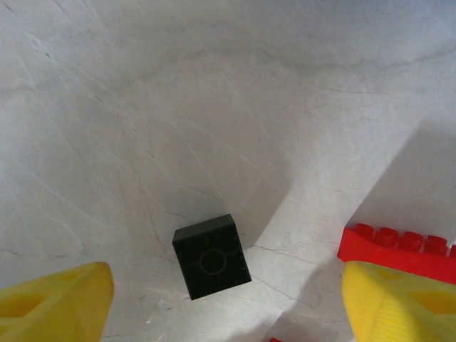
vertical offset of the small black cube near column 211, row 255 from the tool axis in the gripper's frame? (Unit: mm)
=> For the arm to point straight at the small black cube near column 211, row 255, its up/down shift in gripper coordinates is 25 mm down.
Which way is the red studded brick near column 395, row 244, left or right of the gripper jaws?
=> I'm going with right.
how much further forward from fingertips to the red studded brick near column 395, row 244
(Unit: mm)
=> 44 mm more.
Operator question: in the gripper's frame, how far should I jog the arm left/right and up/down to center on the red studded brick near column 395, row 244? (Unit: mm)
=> Go 88 mm to the right and 24 mm down.
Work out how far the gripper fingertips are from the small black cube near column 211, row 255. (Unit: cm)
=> Around 4.5 cm, I'd say.
